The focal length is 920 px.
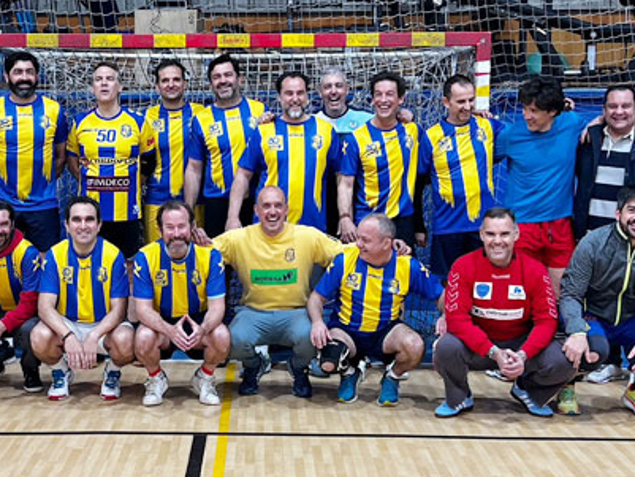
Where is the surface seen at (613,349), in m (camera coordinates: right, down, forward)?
(1.67, 0.63, 5.49)

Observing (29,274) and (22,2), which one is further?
(22,2)

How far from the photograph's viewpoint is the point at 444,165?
238 inches

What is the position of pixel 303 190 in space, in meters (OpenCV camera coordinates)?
(-0.10, -0.31, 5.99)

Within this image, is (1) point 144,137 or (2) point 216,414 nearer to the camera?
(2) point 216,414

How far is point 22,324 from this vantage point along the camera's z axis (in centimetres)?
533

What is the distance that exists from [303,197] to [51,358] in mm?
1895

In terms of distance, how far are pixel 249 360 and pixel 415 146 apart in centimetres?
177

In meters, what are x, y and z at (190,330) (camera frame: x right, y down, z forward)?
(-0.74, 0.54, 5.38)

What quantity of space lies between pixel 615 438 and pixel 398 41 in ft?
10.3

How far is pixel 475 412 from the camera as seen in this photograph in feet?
17.4

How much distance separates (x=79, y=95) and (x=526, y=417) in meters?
4.46

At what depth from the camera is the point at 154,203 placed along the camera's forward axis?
6296mm

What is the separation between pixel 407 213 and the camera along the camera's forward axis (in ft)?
20.1

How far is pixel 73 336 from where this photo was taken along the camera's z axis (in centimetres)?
510

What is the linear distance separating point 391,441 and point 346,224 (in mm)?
1583

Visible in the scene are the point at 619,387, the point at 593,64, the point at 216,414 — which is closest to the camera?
the point at 216,414

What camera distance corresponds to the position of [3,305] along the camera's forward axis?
5.48 m

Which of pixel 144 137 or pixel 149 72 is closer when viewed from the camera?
pixel 144 137

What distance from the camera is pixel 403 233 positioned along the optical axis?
243 inches

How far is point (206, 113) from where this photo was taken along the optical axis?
19.8ft

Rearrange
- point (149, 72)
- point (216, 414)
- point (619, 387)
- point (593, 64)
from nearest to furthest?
point (216, 414) → point (619, 387) → point (149, 72) → point (593, 64)

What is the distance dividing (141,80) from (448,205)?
3.14m
